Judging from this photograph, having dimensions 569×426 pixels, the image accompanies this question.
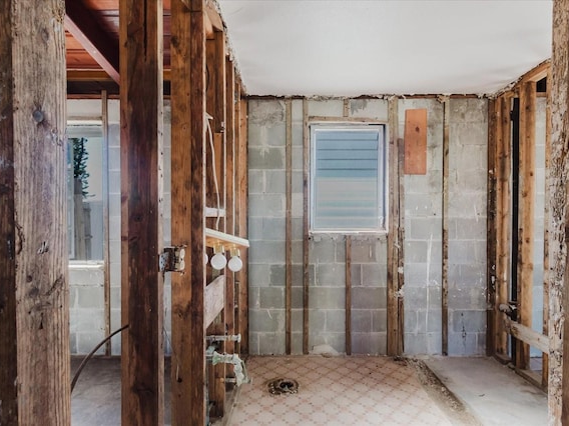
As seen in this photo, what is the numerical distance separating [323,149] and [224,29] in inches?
92.1

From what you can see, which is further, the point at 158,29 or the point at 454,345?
the point at 454,345

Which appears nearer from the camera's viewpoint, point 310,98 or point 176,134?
point 176,134

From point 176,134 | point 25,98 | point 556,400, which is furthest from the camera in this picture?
point 176,134

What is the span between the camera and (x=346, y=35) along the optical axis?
7.11 feet

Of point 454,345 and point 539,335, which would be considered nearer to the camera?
point 539,335

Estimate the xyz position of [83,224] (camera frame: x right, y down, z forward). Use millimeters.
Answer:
(-2062, 117, 3443)

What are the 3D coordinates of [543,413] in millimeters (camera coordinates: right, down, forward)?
(1823, 1412, 2306)

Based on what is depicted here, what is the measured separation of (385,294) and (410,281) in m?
0.28

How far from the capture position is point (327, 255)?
129 inches

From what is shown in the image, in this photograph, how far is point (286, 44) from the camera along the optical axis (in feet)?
7.49

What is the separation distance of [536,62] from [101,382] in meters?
4.39

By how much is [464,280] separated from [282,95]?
256cm

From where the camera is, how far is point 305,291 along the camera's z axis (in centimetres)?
327

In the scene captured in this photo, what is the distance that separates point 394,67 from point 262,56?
1.06 m

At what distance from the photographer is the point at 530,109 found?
9.47 feet

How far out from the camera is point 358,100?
3283mm

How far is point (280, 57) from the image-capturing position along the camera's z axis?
247 cm

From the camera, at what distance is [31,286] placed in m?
0.48

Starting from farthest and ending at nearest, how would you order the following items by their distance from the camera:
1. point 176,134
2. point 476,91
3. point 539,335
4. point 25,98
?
1. point 476,91
2. point 539,335
3. point 176,134
4. point 25,98

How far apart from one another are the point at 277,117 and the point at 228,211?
134cm

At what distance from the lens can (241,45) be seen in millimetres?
2300

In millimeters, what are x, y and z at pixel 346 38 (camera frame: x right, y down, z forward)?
(412, -1165, 2202)
